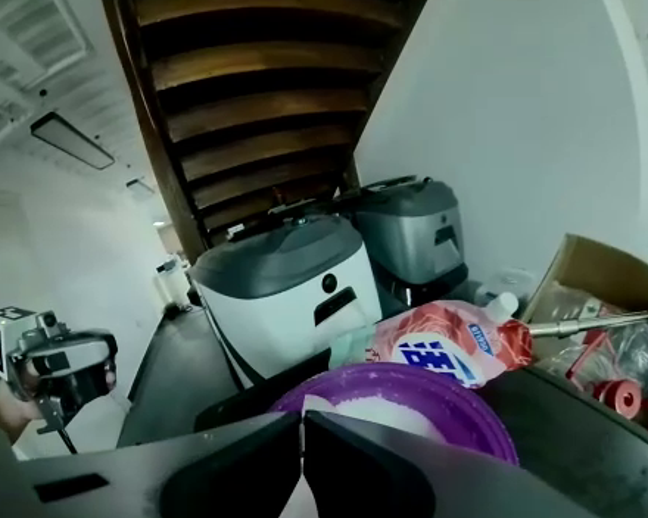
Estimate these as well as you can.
Which is further off, the powder at (388, 415) or the spot at (346, 228)?

the spot at (346, 228)

Report the depth value at the spot at (242, 284).

49.9 centimeters

how far away is the spot at (202, 180) from the camera in this shot

126.1 centimeters

how far away is the spot at (351, 318) from the camera in this shot

64.4 centimeters

I want to know how far the spot at (181, 281) is from the camera.

361.9 centimeters

Quick one: the spot at (234, 171) nearer the lens than the spot at (333, 396)?

no

